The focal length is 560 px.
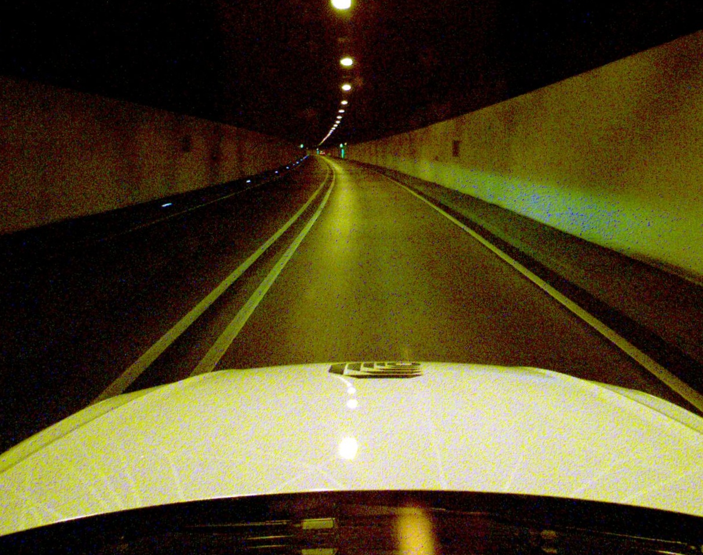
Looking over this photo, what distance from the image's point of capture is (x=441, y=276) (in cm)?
706

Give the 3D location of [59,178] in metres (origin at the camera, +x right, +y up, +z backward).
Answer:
(-5.89, 1.97, -11.41)

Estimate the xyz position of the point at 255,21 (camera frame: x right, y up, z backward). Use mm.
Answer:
(-2472, 6445, -13588)

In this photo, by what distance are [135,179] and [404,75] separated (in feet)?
43.6

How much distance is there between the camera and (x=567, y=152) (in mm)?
9105

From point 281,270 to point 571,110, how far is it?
17.9 feet

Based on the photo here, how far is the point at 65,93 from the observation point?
36.8 feet

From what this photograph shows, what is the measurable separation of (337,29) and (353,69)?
25.5 feet

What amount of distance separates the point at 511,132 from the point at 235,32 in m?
8.12

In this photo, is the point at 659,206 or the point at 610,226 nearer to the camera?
the point at 659,206

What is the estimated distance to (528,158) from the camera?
11.3 meters

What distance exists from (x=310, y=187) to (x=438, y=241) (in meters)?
15.0

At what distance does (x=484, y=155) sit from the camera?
15.3 metres

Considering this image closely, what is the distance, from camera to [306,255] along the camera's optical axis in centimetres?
841

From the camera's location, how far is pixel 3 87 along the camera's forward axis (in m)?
9.28

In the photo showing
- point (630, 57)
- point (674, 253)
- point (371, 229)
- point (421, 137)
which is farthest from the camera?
point (421, 137)

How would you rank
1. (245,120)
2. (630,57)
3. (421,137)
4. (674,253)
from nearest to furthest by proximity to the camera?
(674,253) → (630,57) → (421,137) → (245,120)

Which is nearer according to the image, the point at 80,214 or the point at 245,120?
the point at 80,214

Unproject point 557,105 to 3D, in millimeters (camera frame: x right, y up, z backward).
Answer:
(3701, 2968, -9495)

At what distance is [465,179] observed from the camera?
58.8 ft

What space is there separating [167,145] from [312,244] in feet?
33.9

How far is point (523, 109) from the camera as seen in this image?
11621 millimetres
